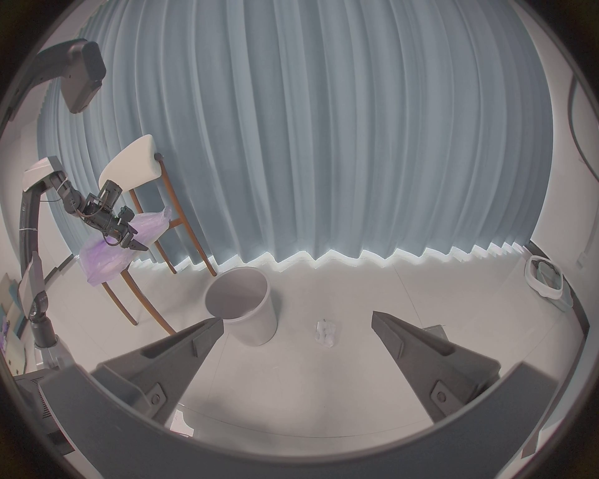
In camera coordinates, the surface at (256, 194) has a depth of seventy-two centimetres.
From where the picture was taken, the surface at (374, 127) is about fifty-one centimetres away.
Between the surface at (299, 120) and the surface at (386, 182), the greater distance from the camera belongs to the surface at (386, 182).
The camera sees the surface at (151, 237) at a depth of fifty-four centimetres.
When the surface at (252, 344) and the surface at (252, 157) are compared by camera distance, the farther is the surface at (252, 157).
